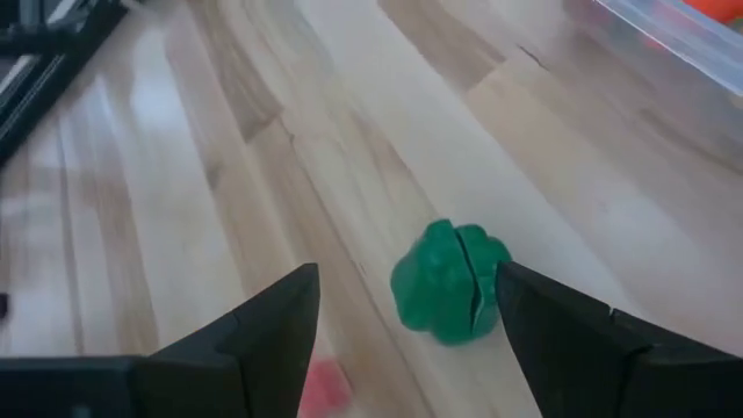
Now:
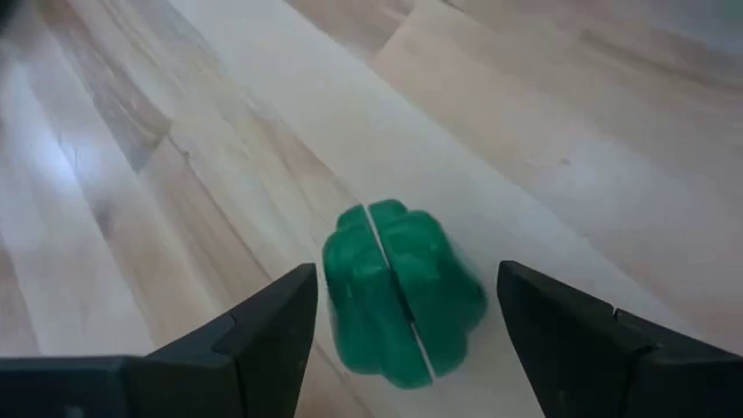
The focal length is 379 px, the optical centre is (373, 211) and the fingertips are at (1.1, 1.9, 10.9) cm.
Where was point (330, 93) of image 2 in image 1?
[424, 114]
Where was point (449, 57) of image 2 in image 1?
[530, 106]
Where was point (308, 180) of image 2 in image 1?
[392, 178]
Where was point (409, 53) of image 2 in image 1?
[497, 96]
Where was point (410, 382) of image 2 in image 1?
[449, 343]
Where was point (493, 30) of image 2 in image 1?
[570, 92]
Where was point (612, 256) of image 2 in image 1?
[635, 292]
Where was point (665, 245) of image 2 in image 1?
[676, 292]
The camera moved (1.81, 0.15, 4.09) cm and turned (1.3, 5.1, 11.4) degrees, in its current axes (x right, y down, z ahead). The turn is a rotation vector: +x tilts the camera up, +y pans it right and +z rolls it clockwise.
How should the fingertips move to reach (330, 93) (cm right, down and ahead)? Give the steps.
Same point in image 1: (424, 114)
Lens distortion: small
Without the rotation = (424, 114) rotated by (-1.3, -5.1, -11.4) degrees = (371, 119)
Disparity in x = 371 − 330 = 41 px
Pixels from centre = 371 − 373 = -2 px
Depth = (focal length × move right − pixels from centre × move ahead) / disparity = (379 × 1.81 − (-2) × 4.09) / 41 = (685.99 − (-8.18)) / 41 = 694.17 / 41 = 16.9 cm
Right of the camera = (x − centre x) × depth / focal length = (330 − 373) × 16.9 / 379 = -1.9 cm
Down from the camera = (y − centre y) × depth / focal length = (93 − 211) × 16.9 / 379 = -5.3 cm
Offset = (right, down, depth) − fingertips = (-1.9, -5.3, 16.9) − (1.1, 1.9, 10.9) = (-3.0, -7.2, 6.0) cm
If I closed now, would that point be between the fingertips? no
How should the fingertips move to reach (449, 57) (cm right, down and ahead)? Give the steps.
Same point in image 1: (530, 106)
Lens distortion: small
Without the rotation = (530, 106) rotated by (-1.3, -5.1, -11.4) degrees = (469, 93)
Disparity in y = 93 − 57 = 36 px
Pixels from centre = 93 − 211 = -118 px
Depth = (focal length × move down − pixels from centre × move ahead) / disparity = (379 × 0.15 − (-118) × 4.09) / 36 = (56.85 − (-482.62)) / 36 = 539.47 / 36 = 15.0 cm
Right of the camera = (x − centre x) × depth / focal length = (449 − 373) × 15.0 / 379 = 3.0 cm
Down from the camera = (y − centre y) × depth / focal length = (57 − 211) × 15.0 / 379 = -6.1 cm
Offset = (right, down, depth) − fingertips = (3.0, -6.1, 15.0) − (1.1, 1.9, 10.9) = (1.9, -8.0, 4.1) cm
If I closed now, would that point be between the fingertips? no
